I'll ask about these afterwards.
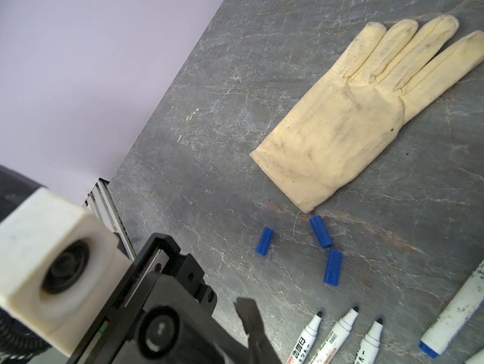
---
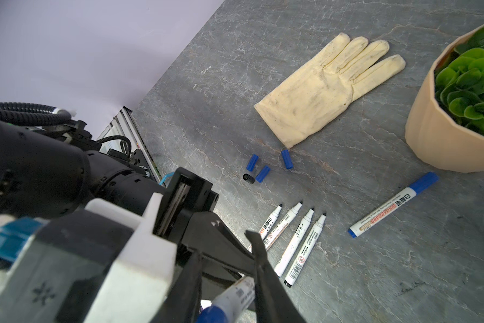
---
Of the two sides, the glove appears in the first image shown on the right.
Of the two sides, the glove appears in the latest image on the right.
